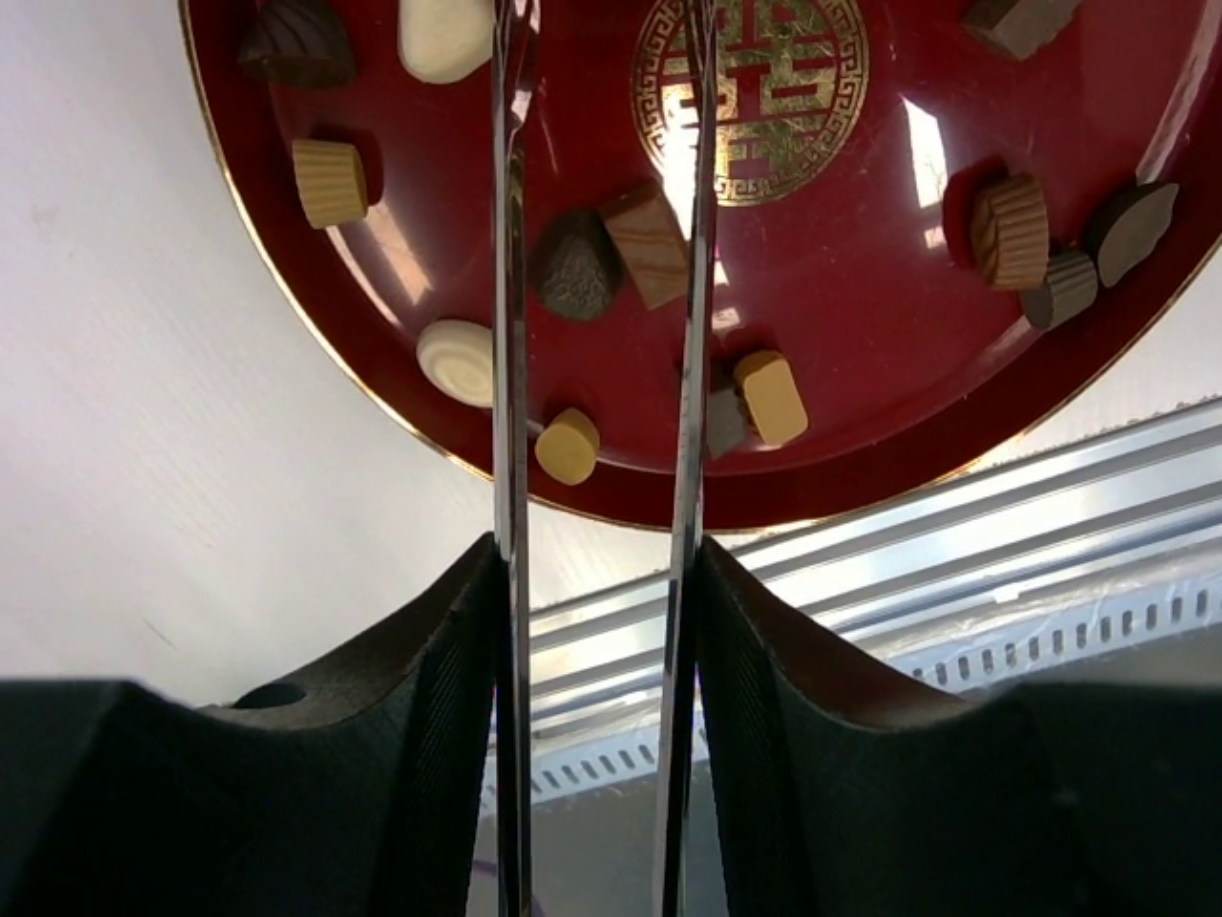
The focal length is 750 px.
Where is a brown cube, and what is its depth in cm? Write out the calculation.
Position in the image: (650, 241)
Edges: (628, 196), (675, 298)
Size in pixels = √((675 - 628)² + (298 - 196)²) = 112 px
True size ≈ 3.4 cm
Depth = focal length · true size / size in pixels = 750 · 3.4 / 112 = 22.8 cm
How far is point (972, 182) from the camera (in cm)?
23.5
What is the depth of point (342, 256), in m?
0.24
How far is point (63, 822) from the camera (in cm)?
3.1
